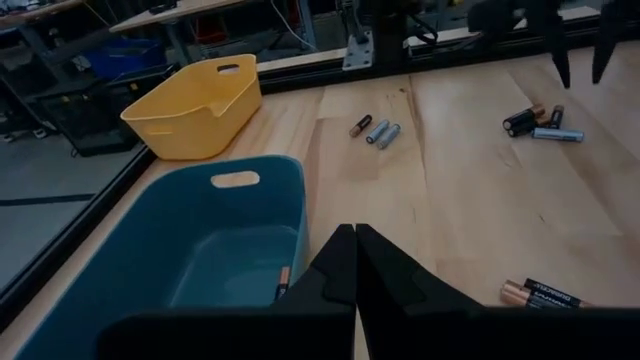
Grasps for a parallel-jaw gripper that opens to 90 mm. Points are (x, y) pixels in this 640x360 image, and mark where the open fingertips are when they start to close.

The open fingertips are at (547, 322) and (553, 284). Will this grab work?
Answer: Yes

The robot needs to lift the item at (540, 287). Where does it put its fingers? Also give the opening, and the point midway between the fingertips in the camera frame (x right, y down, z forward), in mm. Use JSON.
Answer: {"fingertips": [[530, 271], [542, 324]], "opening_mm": 39, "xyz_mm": [143, 76, 215]}

